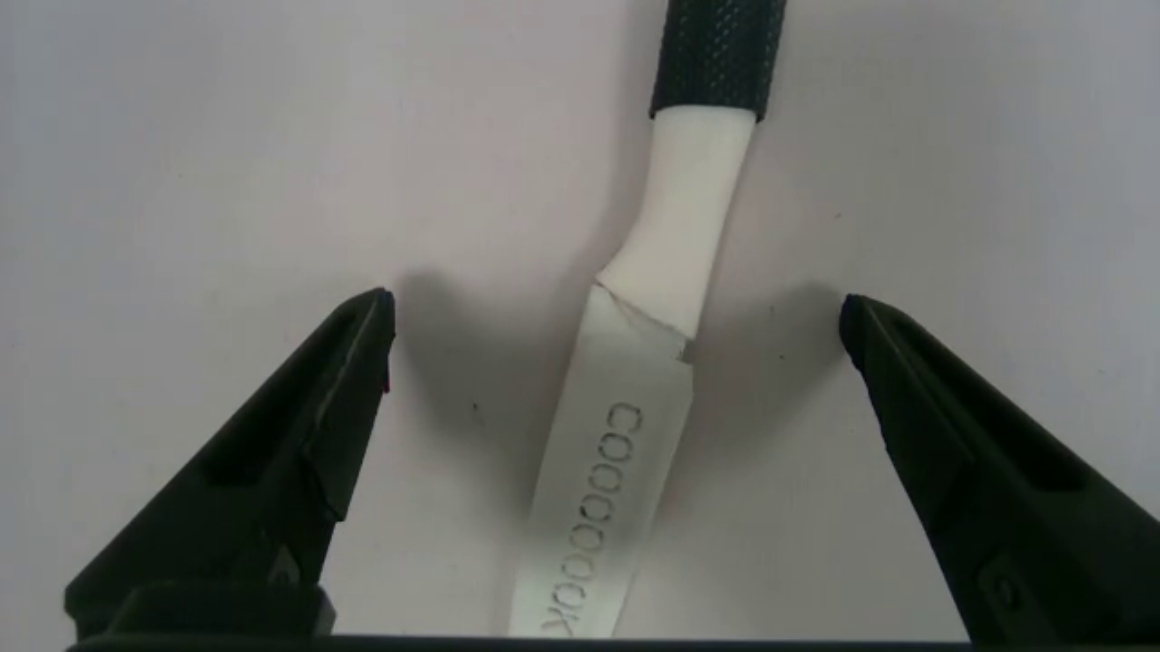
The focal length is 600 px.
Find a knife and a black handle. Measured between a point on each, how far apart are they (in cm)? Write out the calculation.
Knife: pixel (622, 408), depth ≈ 14.0 cm
Black handle: pixel (722, 33), depth ≈ 12.4 cm
Difference in the image plane ≈ 8.3 cm
Depth difference = 14.0 − 12.4 = 1.6 cm
Distance = √(difference in the image plane² + depth difference²) = √(8.3² + 1.6²) = 8.5 cm
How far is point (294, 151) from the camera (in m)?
0.14
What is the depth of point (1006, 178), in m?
0.14
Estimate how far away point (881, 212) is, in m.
0.14
